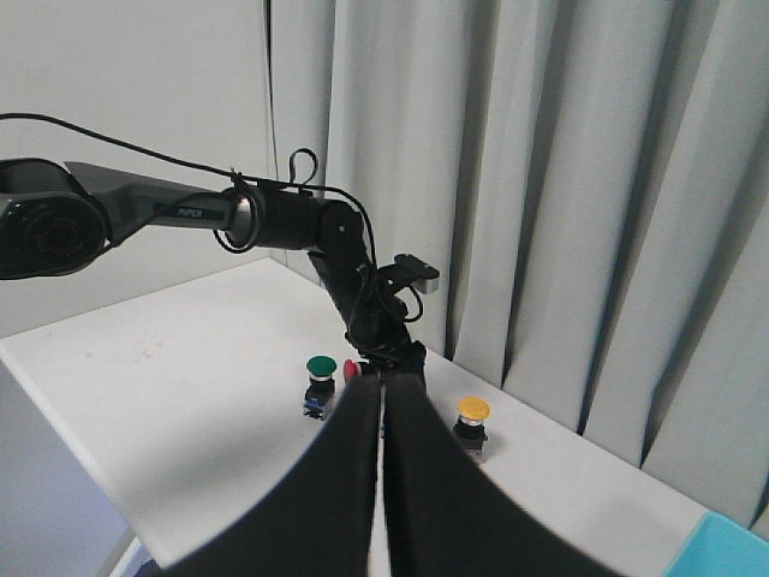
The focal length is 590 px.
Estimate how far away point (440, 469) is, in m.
0.079
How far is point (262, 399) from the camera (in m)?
0.797
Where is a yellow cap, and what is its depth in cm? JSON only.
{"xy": [474, 408], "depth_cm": 70.8}
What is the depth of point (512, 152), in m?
0.710
